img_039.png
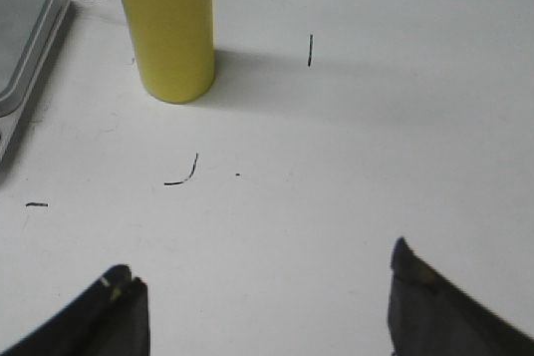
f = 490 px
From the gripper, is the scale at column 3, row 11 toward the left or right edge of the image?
left
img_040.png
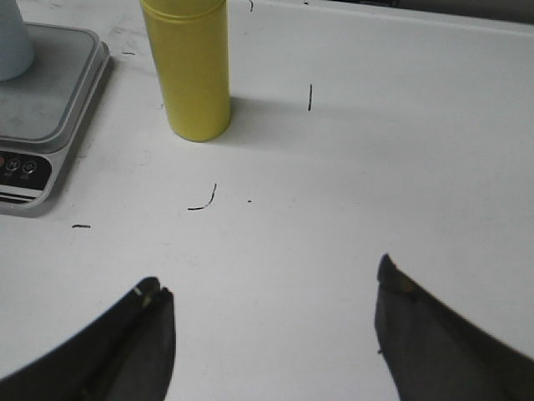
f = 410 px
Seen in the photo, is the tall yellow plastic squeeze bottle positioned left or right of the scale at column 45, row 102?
right
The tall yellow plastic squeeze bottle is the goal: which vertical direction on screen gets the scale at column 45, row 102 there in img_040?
up
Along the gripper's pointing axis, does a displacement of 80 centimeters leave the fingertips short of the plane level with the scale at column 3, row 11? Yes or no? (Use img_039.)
no
